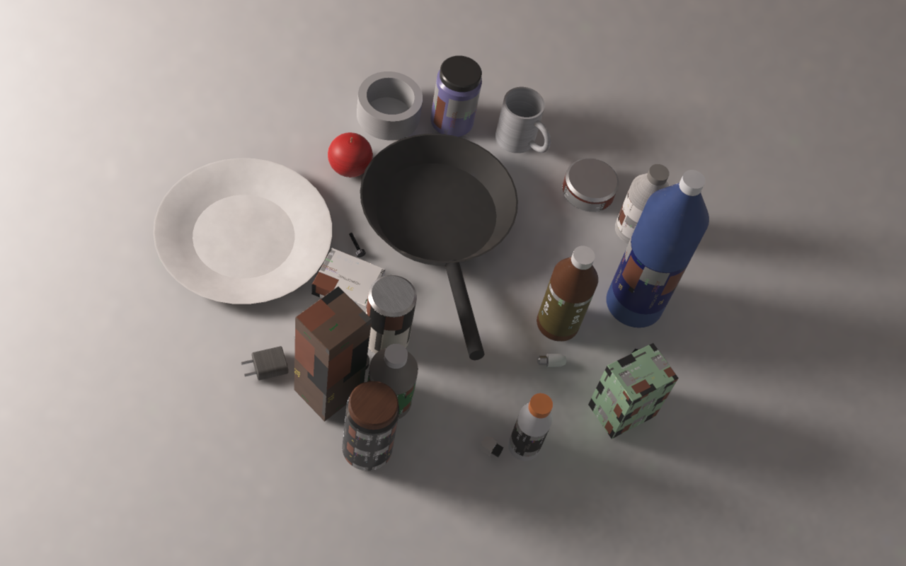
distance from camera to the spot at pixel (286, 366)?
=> about 1.67 m
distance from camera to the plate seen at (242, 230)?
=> about 1.80 m
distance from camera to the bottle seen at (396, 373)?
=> about 1.58 m
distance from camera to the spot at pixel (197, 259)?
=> about 1.76 m
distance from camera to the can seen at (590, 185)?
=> about 1.88 m
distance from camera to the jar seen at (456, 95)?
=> about 1.85 m
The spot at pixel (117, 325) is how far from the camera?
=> about 1.70 m
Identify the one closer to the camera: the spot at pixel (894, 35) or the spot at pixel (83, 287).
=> the spot at pixel (83, 287)
